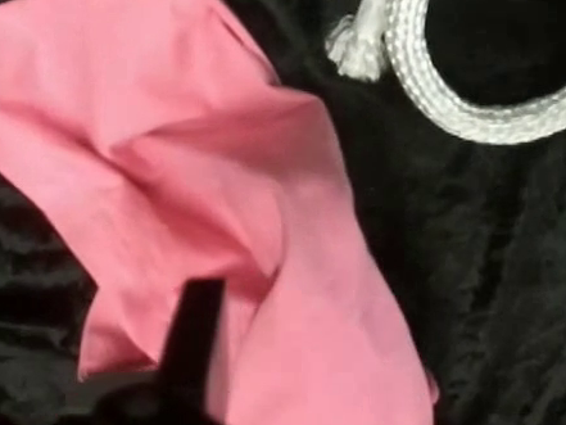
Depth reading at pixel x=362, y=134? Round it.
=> ~35 centimeters.
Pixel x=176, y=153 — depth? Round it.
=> ~34 centimeters.
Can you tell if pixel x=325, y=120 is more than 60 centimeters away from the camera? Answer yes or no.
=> No.
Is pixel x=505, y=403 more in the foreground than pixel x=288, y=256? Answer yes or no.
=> No.
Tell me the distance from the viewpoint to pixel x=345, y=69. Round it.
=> ~33 centimeters.
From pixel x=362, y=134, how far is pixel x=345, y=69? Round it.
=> ~3 centimeters.
